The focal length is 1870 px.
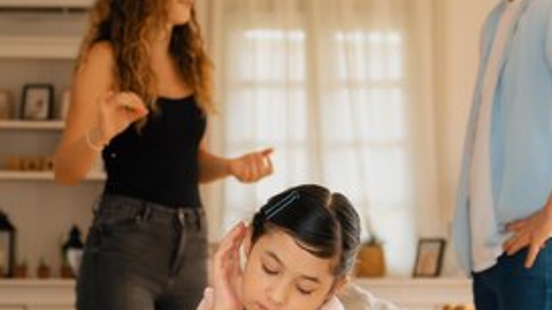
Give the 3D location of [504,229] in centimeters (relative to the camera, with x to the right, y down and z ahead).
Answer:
(45, 15, 371)

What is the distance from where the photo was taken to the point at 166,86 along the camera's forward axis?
4.17 metres

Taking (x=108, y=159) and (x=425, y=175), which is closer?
(x=108, y=159)

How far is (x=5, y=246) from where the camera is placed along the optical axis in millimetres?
7602

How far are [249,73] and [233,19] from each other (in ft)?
0.77

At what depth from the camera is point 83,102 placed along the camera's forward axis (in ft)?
13.5

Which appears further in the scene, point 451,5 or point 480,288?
point 451,5

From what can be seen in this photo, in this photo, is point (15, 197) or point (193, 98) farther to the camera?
point (15, 197)

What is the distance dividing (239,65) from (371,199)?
77 centimetres

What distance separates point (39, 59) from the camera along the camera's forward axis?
25.5 ft

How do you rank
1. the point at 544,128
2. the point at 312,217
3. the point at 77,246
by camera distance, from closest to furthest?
the point at 312,217, the point at 544,128, the point at 77,246

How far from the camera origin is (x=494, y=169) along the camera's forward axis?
380 centimetres

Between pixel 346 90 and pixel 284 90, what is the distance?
0.84 ft

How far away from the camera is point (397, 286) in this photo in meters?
7.35

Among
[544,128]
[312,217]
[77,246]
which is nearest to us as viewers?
[312,217]

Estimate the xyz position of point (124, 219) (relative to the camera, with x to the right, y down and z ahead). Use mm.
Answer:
(-322, 138, 3996)

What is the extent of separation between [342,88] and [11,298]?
5.18 ft

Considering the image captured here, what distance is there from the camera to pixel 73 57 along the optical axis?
7566mm

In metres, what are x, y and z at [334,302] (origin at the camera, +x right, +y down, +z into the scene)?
(0.09, 0.23, 2.89)

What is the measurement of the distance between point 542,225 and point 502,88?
0.36m

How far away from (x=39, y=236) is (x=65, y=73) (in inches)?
26.5

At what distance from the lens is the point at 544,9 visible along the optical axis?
3.73m

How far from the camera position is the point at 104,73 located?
4103 mm
